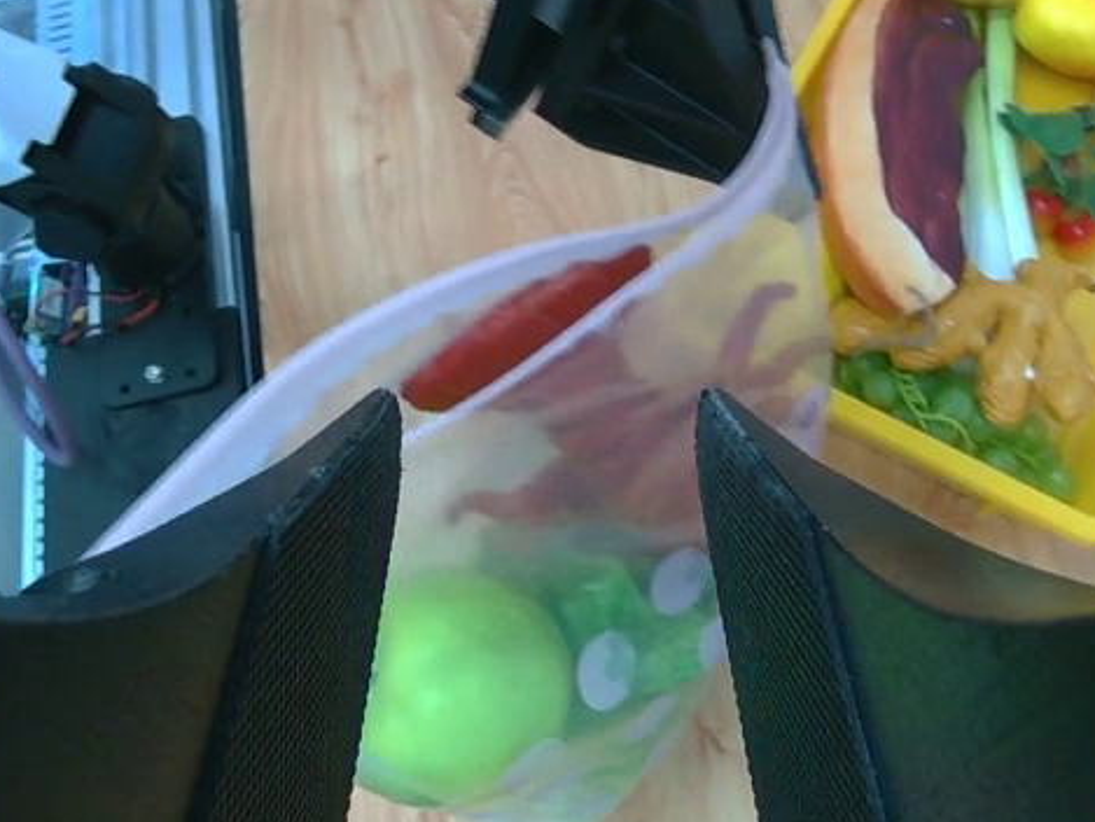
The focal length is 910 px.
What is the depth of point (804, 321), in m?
0.284
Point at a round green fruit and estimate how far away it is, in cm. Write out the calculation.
Location: (456, 687)
Endpoints: (456, 800), (487, 576)
Apparent span = sqrt((487 - 456)^2 + (800 - 576)^2) = 226 px
Actual span ≈ 7.2 cm
Distance = focal length * actual span / apparent span = 910 * 7.2 / 226 = 29.0 cm
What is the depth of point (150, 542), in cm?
8.5
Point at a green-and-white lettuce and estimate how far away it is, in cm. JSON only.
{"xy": [643, 629], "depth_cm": 31.0}
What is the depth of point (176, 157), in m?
0.591
